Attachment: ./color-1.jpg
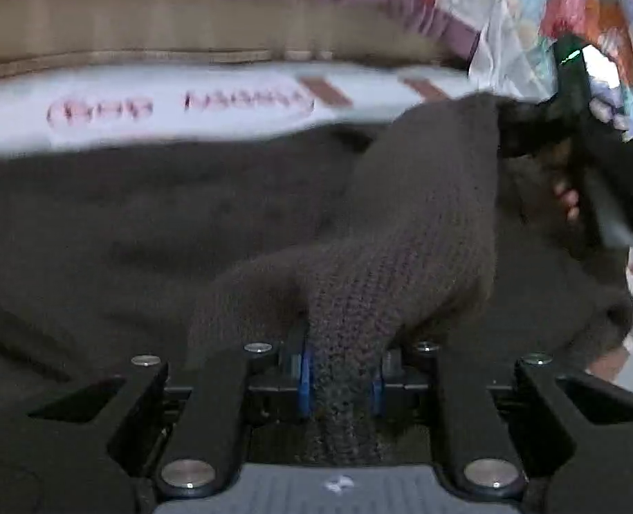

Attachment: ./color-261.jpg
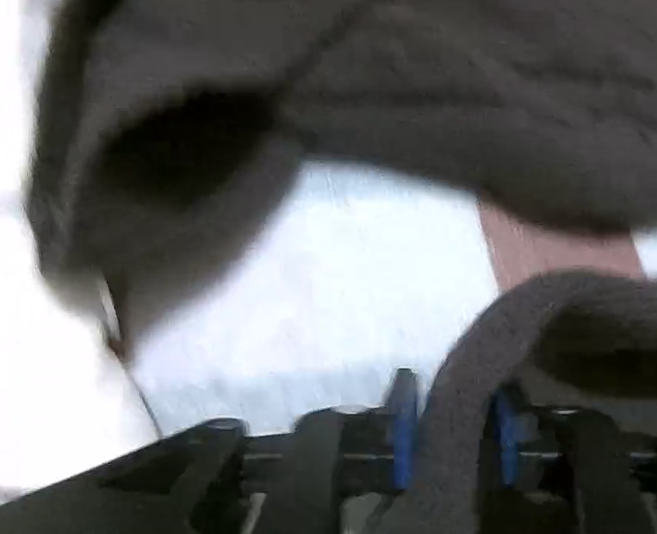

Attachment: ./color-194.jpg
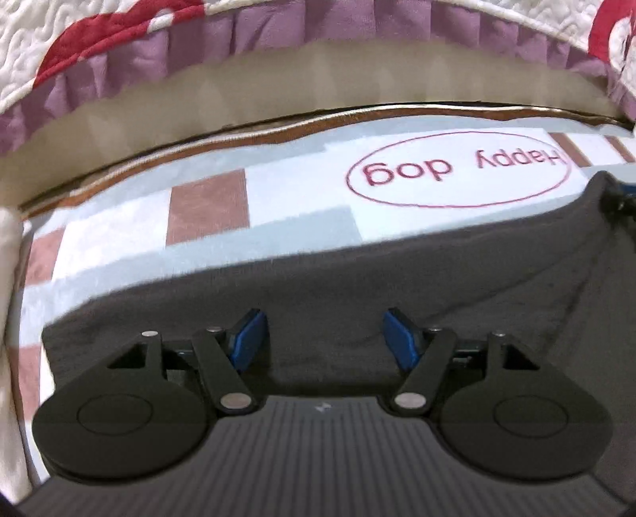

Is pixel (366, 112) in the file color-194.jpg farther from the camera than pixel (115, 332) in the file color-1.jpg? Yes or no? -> yes
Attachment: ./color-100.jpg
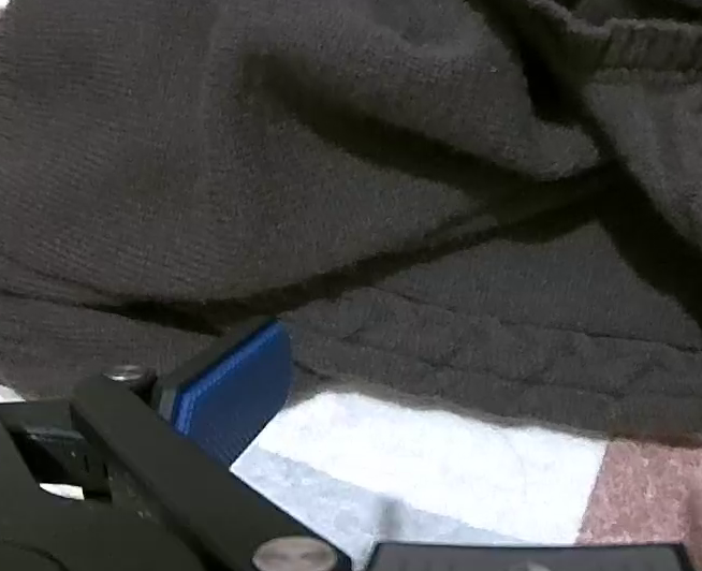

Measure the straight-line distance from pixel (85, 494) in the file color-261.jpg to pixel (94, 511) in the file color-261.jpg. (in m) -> about 0.004 meters
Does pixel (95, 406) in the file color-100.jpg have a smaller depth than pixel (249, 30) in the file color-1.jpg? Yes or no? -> yes
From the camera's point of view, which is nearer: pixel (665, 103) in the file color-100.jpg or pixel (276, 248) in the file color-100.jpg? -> pixel (665, 103) in the file color-100.jpg
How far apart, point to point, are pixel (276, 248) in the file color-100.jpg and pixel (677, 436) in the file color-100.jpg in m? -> about 0.160 meters
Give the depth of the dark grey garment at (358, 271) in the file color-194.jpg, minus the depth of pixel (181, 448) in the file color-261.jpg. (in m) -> 0.071 meters
